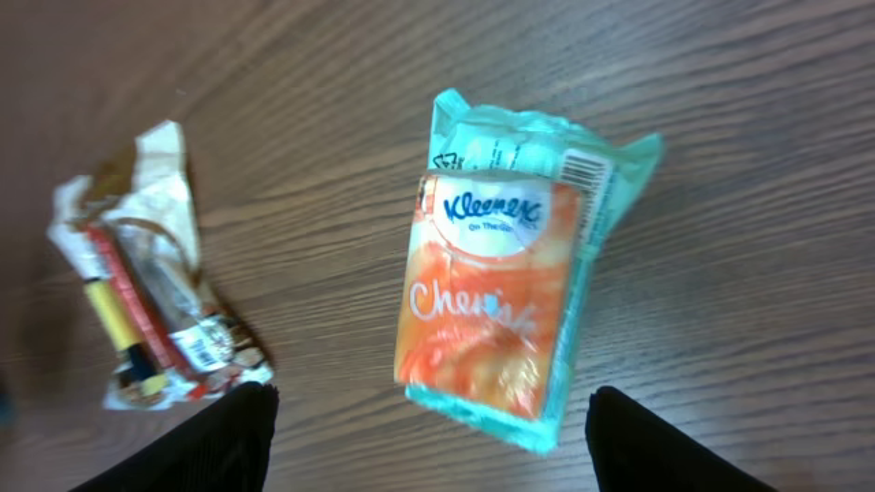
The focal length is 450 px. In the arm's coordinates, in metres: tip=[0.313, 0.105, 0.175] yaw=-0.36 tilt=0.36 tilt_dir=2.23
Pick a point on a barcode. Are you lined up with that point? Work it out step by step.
Barcode: at (584, 172)
Spot straight below the gripper: (483, 317)
Error right in the picture ≈ 0.027 m
Error up in the picture ≈ 0.044 m
Picture right, in the arm's axes = (cos(yaw), sin(yaw)) = (cos(-0.36), sin(-0.36)) = (0.936, -0.352)
Picture up, in the arm's axes = (-sin(yaw), cos(yaw)) = (0.352, 0.936)
Move = error right × picture right + error up × picture up = 0.027 × (0.936, -0.352) + 0.044 × (0.352, 0.936) = (0.041, 0.032) m
Target = tip + move = (0.313, 0.105) + (0.041, 0.032) = (0.354, 0.137) m
Length of the move = √(0.041² + 0.032²) = 0.052 m
Lined up (within 0.02 m)? 0.052 ≥ 0.02, so no
